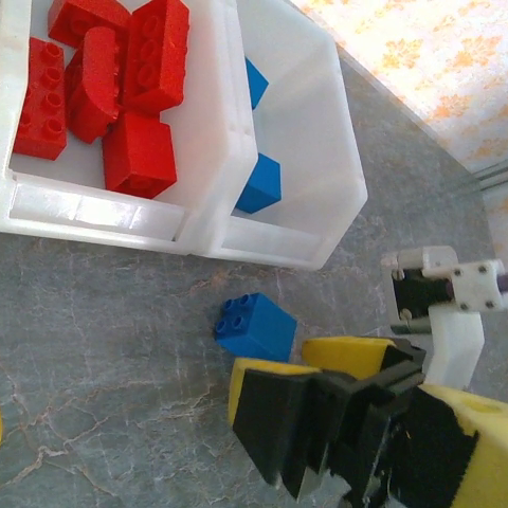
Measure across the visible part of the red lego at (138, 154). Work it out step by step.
Physical size ≈ 4.1 cm
Edges: (104, 157), (173, 152)
Size in pixels = √((173 − 104)² + (157 − 152)²) = 69 px
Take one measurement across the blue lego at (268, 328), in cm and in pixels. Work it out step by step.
Physical size ≈ 4.9 cm
Edges: (222, 319), (294, 334)
Size in pixels = √((294 − 222)² + (334 − 319)²) = 74 px
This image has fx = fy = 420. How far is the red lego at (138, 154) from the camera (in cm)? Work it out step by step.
Distance from the camera = focal length × physical size / size in pixels = 420 × 4.1 / 69 = 25.0 cm
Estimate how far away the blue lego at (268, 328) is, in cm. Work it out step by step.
Distance from the camera = focal length × physical size / size in pixels = 420 × 4.9 / 74 = 27.8 cm
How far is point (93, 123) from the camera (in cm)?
23.5
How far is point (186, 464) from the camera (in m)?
0.240
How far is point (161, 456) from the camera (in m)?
0.231
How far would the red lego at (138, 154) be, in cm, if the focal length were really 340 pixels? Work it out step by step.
Distance from the camera = focal length × physical size / size in pixels = 340 × 4.1 / 69 = 20.2 cm
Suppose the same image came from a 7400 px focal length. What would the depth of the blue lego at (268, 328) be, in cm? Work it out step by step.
Distance from the camera = focal length × physical size / size in pixels = 7400 × 4.9 / 74 = 490.0 cm
